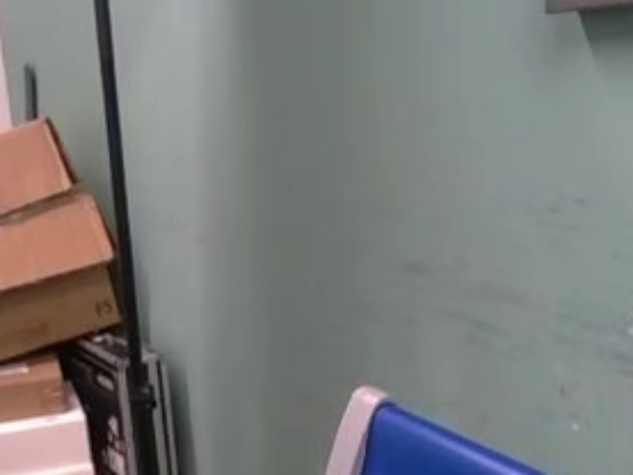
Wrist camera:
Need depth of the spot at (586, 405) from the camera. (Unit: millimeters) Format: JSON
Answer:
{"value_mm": 920}
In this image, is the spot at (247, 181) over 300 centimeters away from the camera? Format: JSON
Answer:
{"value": false}
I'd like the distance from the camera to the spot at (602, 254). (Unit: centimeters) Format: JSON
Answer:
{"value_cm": 88.3}
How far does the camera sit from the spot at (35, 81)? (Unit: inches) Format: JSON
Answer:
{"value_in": 93.0}
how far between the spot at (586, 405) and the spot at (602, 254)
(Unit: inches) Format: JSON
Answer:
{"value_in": 6.1}
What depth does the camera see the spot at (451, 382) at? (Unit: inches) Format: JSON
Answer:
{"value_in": 43.0}
